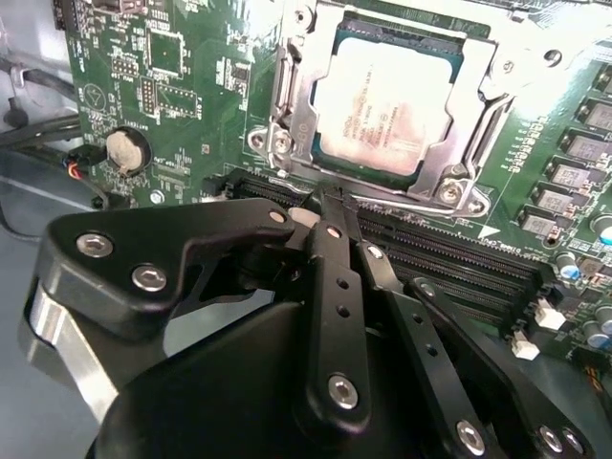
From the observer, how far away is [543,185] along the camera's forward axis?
136mm

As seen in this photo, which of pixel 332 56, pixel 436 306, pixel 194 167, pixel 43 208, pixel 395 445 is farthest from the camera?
pixel 43 208

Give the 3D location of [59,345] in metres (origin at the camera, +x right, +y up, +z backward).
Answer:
(-0.045, -0.022, -0.069)

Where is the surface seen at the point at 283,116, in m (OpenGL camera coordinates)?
(-0.008, 0.044, -0.149)

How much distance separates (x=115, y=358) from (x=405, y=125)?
115mm

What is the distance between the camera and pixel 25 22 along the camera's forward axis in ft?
0.60

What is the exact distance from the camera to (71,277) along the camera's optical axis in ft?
0.21

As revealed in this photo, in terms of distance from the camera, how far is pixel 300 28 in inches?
5.13

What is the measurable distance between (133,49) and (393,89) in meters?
0.11

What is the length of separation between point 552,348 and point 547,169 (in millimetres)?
91

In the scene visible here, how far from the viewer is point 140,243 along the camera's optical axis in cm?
7.7

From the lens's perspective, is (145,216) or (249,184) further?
(249,184)

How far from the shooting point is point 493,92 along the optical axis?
0.12 m

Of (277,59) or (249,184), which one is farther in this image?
(249,184)

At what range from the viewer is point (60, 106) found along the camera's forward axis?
0.21m

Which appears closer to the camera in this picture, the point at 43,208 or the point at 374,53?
the point at 374,53

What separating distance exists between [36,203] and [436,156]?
0.21 meters

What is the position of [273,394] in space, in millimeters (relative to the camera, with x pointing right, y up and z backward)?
(-5, -28, -64)

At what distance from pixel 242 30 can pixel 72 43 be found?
0.277 ft

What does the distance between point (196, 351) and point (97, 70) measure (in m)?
0.16

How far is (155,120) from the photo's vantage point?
0.574ft

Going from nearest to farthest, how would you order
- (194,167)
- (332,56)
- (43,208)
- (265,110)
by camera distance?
1. (332,56)
2. (265,110)
3. (194,167)
4. (43,208)

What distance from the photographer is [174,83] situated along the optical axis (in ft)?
0.53
